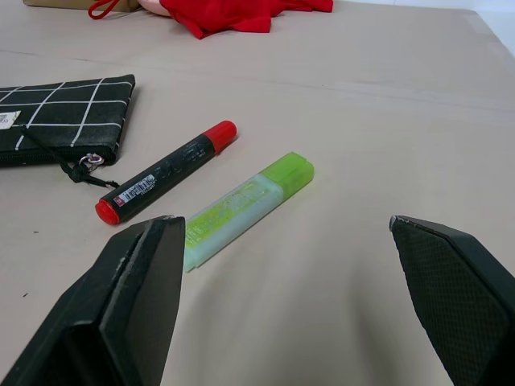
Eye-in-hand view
Operator: depth of the marker at (166,173)
Robot: 207 millimeters
